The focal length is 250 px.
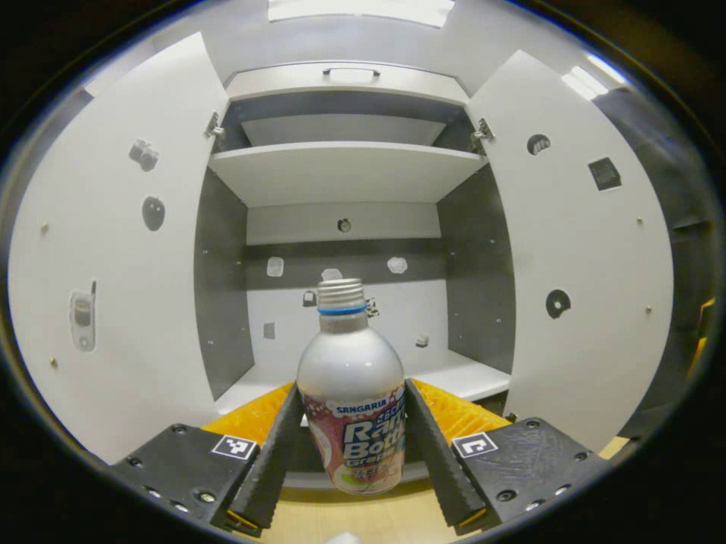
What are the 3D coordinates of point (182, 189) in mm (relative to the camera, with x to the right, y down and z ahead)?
(-216, -115, 215)

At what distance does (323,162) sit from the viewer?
37.1 centimetres

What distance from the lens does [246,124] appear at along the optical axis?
37.9cm

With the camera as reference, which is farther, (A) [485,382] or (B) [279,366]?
(B) [279,366]

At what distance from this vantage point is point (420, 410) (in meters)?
0.102

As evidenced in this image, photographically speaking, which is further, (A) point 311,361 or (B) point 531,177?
(B) point 531,177

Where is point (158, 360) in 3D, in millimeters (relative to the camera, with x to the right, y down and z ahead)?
(-197, 96, 155)

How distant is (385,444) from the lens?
0.099 metres

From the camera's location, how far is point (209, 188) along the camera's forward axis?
0.315 m

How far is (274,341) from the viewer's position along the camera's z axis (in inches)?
19.89

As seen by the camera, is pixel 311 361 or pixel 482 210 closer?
pixel 311 361

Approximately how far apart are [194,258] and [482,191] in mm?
499

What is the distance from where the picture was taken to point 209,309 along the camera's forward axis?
31.4 cm

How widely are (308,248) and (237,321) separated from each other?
9.62 inches

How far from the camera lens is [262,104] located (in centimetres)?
32.4

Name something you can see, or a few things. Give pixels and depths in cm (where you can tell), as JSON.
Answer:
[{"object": "wooden tabletop", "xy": [358, 521]}, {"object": "silver bottle", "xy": [350, 407], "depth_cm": 9.4}, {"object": "open white cabinet", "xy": [342, 170], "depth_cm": 40.7}]

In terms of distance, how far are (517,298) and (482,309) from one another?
0.378ft

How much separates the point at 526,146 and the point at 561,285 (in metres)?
0.225
